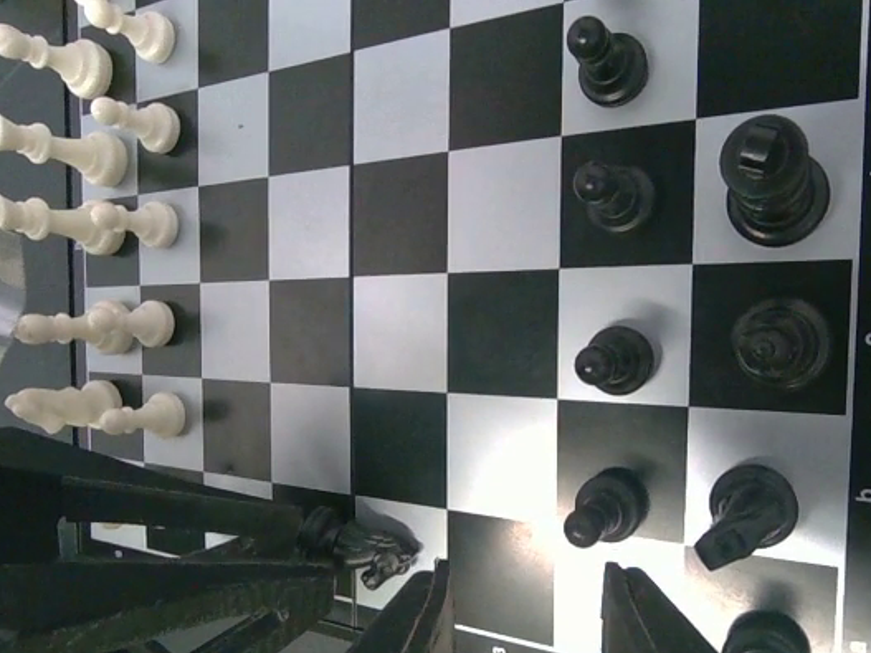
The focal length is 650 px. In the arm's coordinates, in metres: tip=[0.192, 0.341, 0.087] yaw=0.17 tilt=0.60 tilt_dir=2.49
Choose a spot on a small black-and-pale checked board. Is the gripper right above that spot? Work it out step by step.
Small black-and-pale checked board: at (389, 276)
Where the gripper would land: (623, 527)
Offset right in the picture ≈ -0.069 m
Offset up in the picture ≈ 0.059 m
Picture right, in the arm's axes = (cos(yaw), sin(yaw)) = (cos(0.17), sin(0.17)) = (0.986, 0.169)
Picture up, in the arm's axes = (-sin(yaw), cos(yaw)) = (-0.169, 0.986)
Move = offset right × picture right + offset up × picture up = -0.069 × (0.986, 0.169) + 0.059 × (-0.169, 0.986) = (-0.078, 0.047) m
New position = tip + move = (0.192, 0.341) + (-0.078, 0.047) = (0.114, 0.388) m
Distance to move = √((-0.078)² + 0.047²) = 0.091 m
Lined up (within 0.02 m)? 0.091 ≥ 0.02, so no
